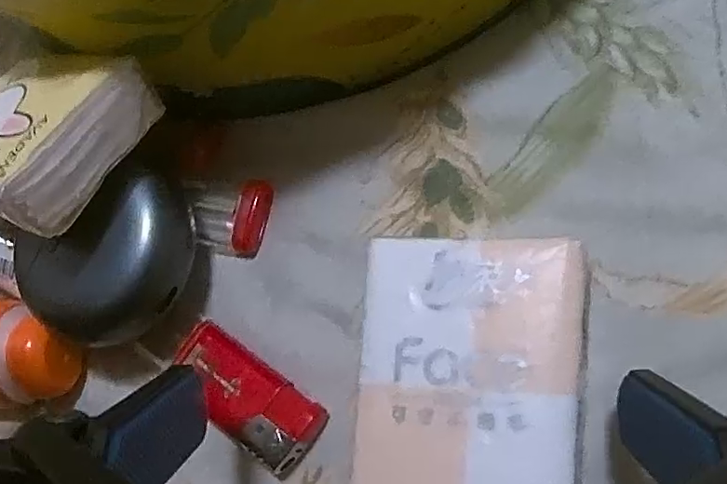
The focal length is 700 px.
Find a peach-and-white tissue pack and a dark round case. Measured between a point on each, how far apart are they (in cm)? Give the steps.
Peach-and-white tissue pack: at (473, 390), depth: about 15.0 cm
Dark round case: at (105, 264), depth: about 17.6 cm
Gap in the image plane: about 10.1 cm
Depth gap = 17.6 - 15.0 = 2.6 cm
Straight-line distance = sqrt(gap in the image plane^2 + depth gap^2) = sqrt(10.1^2 + 2.6^2) = 10.4 cm
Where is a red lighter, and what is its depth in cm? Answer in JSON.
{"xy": [249, 399], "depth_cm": 18.2}
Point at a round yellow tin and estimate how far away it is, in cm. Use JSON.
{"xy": [389, 8], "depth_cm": 18.0}
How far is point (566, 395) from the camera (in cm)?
14.7
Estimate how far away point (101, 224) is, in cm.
17.9
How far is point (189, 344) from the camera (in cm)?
19.1
